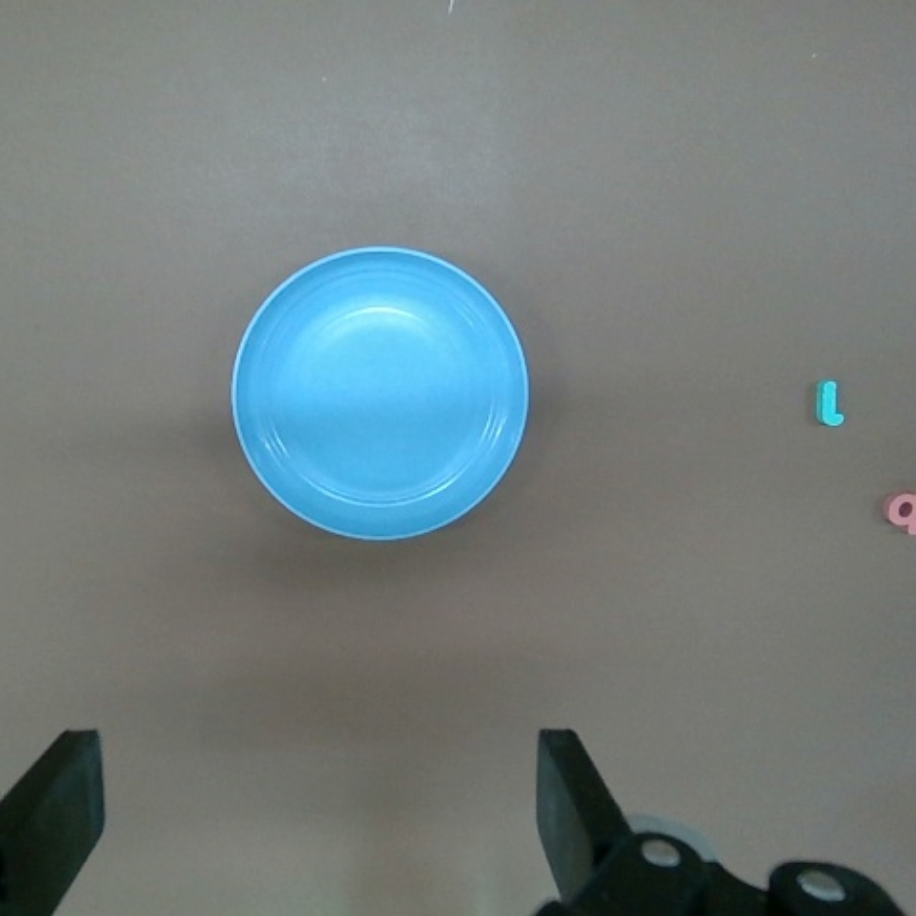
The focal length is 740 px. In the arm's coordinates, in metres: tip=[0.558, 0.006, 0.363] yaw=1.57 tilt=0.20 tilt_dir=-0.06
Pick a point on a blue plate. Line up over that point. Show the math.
Blue plate: pixel (382, 380)
Going straight down, the gripper lands at: (357, 408)
Offset right in the image ≈ 0.017 m
Offset up in the image ≈ 0.018 m
Image right, in the arm's axes = (cos(yaw), sin(yaw)) = (cos(1.57), sin(1.57)) = (0.001, 1.000)
Image up, in the arm's axes = (-sin(yaw), cos(yaw)) = (-1.000, 0.001)
Move = offset right × image right + offset up × image up = 0.017 × (0.001, 1.000) + 0.018 × (-1.000, 0.001) = (-0.018, 0.017) m
Target = tip + move = (0.558, 0.006) + (-0.018, 0.017) = (0.540, 0.023) m
Distance to move = √((-0.018)² + 0.017²) = 0.025 m
Already lined up (within 0.02 m)? 0.025 ≥ 0.02, so no
